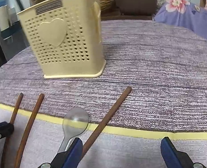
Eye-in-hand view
what is the distance from camera to the spoon @ (74, 122) minus the distance to the surface at (201, 129)
A) 0.05 metres
B) 0.09 metres
C) 0.18 metres
D) 0.36 metres
A)
Give me the depth of the surface at (63, 27).
A) 0.20 metres
B) 0.41 metres
A)
Can you tell me which is farther away, the surface at (193, 144) or the surface at (41, 24)?
A) the surface at (41, 24)
B) the surface at (193, 144)
A)
